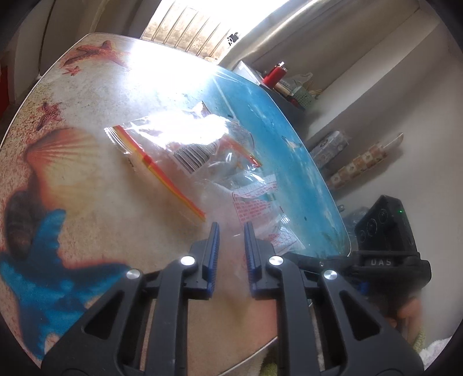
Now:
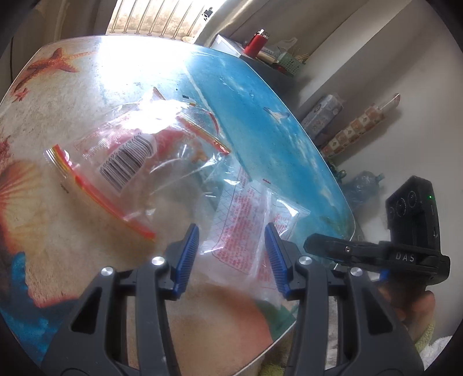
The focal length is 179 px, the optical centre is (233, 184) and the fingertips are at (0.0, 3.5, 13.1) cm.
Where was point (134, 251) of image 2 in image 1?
[184, 228]
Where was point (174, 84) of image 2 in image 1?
[213, 102]
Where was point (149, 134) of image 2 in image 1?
[214, 137]
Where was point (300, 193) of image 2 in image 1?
[307, 210]
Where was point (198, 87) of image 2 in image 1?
[232, 109]
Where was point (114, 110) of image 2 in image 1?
[169, 112]
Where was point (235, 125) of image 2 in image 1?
[260, 147]
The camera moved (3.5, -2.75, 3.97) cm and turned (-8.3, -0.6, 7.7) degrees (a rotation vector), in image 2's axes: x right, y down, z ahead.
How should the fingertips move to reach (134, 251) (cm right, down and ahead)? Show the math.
Same point in image 1: (184, 228)
Lens distortion: too large to triangulate
Estimated depth ≈ 10.6 cm
Right of the camera ≈ -7.0 cm
Down from the camera ≈ 4.8 cm
From the fingertips = (right, down, depth) - fingertips = (-7.0, 4.8, 10.6) - (0.0, 3.5, 13.1) = (-7.0, 1.3, -2.5) cm
Between the fingers? no
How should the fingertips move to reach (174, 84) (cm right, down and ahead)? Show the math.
Same point in image 1: (213, 102)
Lens distortion: too large to triangulate
Estimated depth ≈ 22.2 cm
Right of the camera ≈ -8.7 cm
Down from the camera ≈ -14.7 cm
From the fingertips = (right, down, depth) - fingertips = (-8.7, -14.7, 22.2) - (0.0, 3.5, 13.1) = (-8.7, -18.2, 9.1) cm
Between the fingers? no
